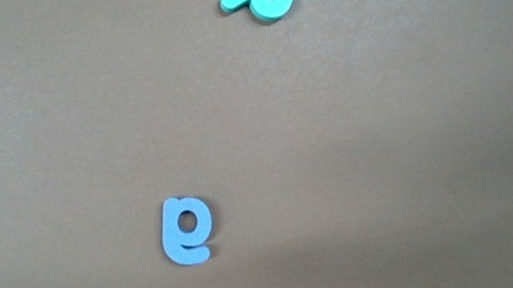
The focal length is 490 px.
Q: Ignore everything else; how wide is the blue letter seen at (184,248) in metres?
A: 0.024 m
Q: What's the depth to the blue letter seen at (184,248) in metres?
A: 0.237 m
